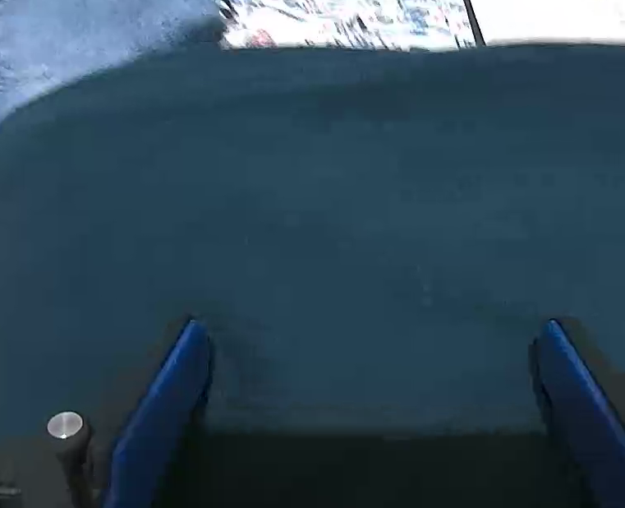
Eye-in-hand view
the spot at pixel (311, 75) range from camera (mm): 186
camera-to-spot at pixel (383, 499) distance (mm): 116
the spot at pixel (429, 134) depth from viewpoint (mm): 170
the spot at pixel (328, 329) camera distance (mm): 139
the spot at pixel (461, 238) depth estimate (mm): 149
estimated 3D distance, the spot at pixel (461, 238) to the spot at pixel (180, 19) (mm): 175
